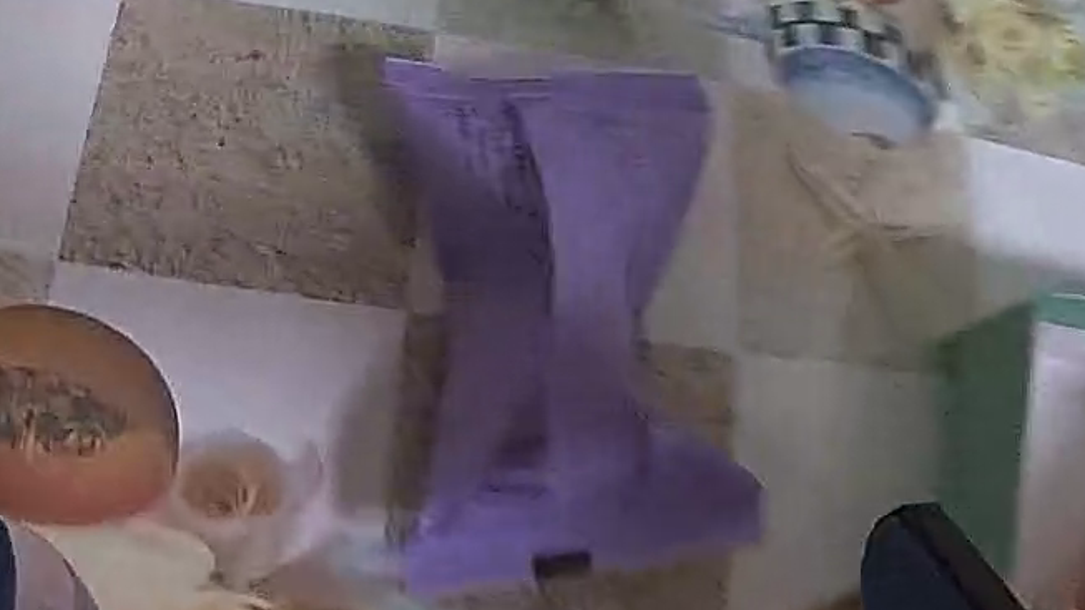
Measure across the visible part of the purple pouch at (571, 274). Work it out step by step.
Physical span ≈ 8.6 cm
Edge pixels: (564, 72), (582, 567)
Apparent span = √((582 − 564)² + (567 − 72)²) = 495 px
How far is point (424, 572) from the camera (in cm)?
15.9
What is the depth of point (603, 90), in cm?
18.3
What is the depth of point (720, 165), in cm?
21.5
